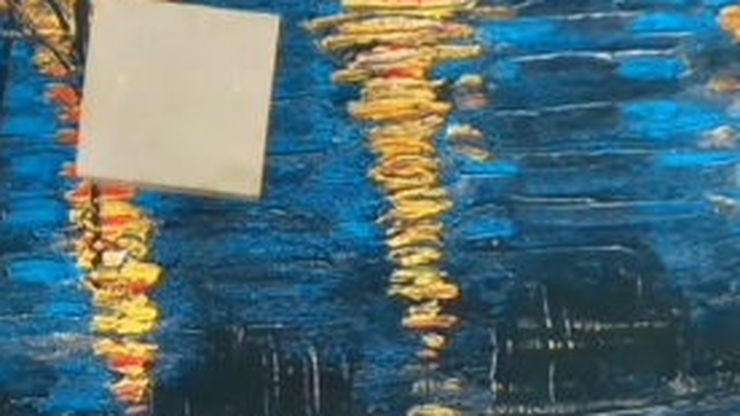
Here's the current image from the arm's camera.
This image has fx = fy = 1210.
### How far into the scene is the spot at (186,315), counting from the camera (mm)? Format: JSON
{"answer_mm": 438}

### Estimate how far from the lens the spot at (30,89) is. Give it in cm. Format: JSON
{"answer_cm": 43.5}

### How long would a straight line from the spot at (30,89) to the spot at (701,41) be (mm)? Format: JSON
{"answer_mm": 246}

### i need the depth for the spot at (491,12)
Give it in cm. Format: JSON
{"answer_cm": 45.4}

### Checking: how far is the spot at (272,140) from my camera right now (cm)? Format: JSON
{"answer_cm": 44.4}

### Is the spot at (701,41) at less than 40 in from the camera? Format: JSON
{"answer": true}

